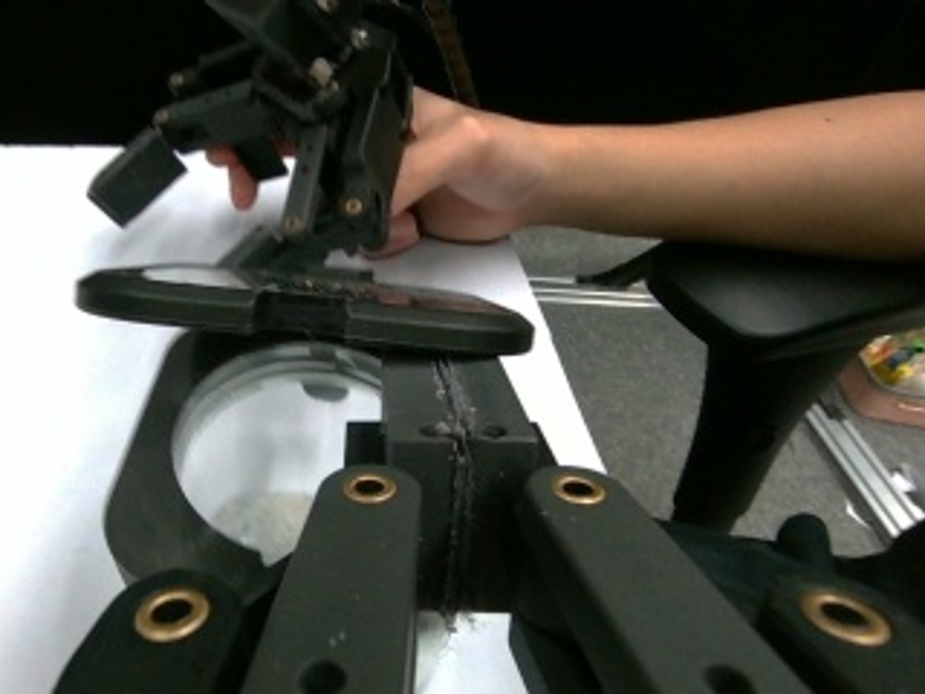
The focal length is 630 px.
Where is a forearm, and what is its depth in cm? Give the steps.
Location: (854, 177)
Edges: (756, 112), (765, 245)
Size in pixels = sqrt((765 - 756)^2 + (245 - 112)^2) = 133 px
Actual size ≈ 6.8 cm
Depth = focal length * actual size / size in pixels = 630 * 6.8 / 133 = 32.2 cm
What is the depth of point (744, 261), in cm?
34.1
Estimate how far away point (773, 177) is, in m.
0.311
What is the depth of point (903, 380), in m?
1.133
